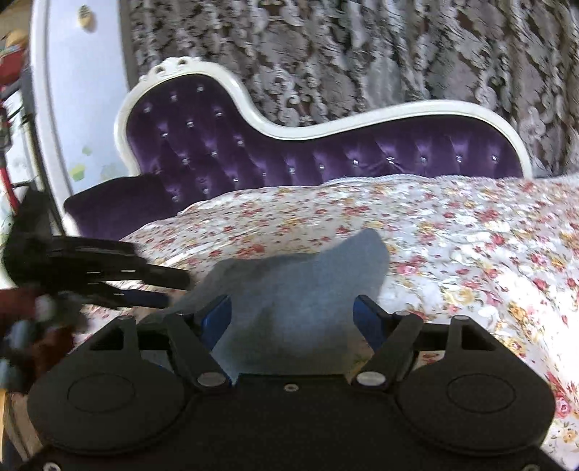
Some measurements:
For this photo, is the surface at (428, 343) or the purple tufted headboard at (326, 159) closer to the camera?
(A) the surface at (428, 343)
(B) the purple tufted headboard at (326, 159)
A
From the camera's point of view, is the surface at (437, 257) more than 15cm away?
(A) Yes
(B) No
A
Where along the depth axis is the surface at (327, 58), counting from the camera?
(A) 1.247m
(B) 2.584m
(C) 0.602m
C
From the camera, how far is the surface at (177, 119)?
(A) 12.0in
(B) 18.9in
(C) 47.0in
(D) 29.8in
D
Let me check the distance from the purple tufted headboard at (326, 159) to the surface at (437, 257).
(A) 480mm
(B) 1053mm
A
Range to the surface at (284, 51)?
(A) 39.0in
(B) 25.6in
B
